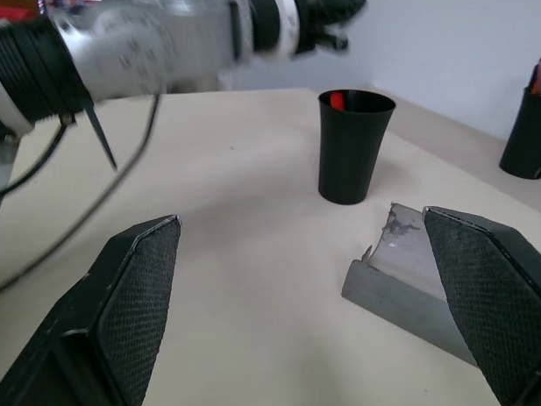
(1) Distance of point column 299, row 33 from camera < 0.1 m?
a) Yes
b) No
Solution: b
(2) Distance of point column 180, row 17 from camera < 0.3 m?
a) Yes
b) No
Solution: a
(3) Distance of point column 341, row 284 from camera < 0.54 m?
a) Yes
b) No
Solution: a
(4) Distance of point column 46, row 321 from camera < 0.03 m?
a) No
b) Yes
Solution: a
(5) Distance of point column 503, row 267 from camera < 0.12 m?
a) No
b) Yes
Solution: b
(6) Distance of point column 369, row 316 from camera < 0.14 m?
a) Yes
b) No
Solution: b
